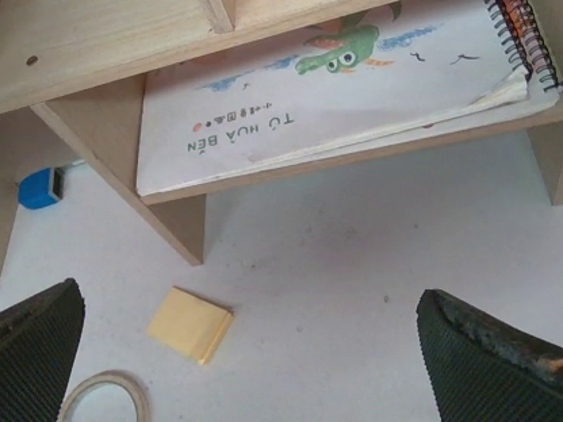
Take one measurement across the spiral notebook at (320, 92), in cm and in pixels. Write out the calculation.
Physical size ≈ 28.6 cm
Edges: (141, 137), (525, 41)
Size in the image = √((525 − 141)² + (137 − 41)²) = 396 px
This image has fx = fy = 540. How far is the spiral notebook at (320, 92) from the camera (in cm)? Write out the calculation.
Depth = focal length × physical size ÷ size in the image = 540 × 28.6 ÷ 396 = 39.0 cm
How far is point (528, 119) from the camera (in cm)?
34.4
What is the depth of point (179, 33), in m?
0.296
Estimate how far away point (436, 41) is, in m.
0.373
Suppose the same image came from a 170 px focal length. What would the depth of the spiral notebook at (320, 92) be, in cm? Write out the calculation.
Depth = focal length × physical size ÷ size in the image = 170 × 28.6 ÷ 396 = 12.3 cm
